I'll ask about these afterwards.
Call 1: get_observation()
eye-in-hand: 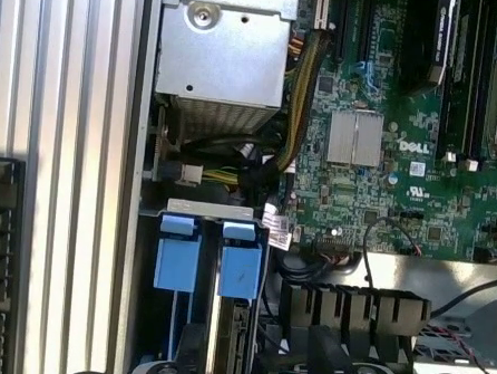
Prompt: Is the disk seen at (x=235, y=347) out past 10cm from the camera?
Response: Yes.

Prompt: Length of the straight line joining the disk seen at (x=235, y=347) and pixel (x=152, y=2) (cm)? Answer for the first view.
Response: Roughly 18.2cm.

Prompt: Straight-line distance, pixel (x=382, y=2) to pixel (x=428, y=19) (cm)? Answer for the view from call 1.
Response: Roughly 6.6cm.

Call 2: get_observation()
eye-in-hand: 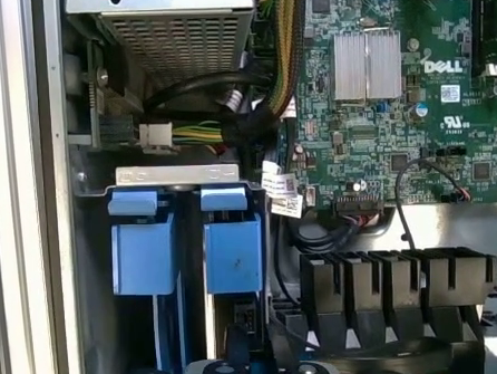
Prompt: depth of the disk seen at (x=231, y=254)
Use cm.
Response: Roughly 16.2cm.

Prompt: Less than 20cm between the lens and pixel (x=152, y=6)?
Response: Yes.

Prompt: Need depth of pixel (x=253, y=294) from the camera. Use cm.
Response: Roughly 17.0cm.

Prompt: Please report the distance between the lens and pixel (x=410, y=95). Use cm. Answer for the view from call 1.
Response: Roughly 35.0cm.

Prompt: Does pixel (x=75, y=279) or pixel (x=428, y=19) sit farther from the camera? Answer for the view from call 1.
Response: Pixel (x=75, y=279).

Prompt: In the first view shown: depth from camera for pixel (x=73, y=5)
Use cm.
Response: Roughly 37.3cm.

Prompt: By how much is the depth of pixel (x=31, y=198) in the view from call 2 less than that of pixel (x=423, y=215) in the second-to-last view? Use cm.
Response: 6.2cm.

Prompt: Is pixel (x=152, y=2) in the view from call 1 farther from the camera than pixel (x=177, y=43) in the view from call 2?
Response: Yes.

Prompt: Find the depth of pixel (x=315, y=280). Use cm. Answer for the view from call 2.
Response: Roughly 23.0cm.

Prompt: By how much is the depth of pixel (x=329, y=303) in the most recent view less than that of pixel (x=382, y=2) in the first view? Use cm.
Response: 14.8cm.

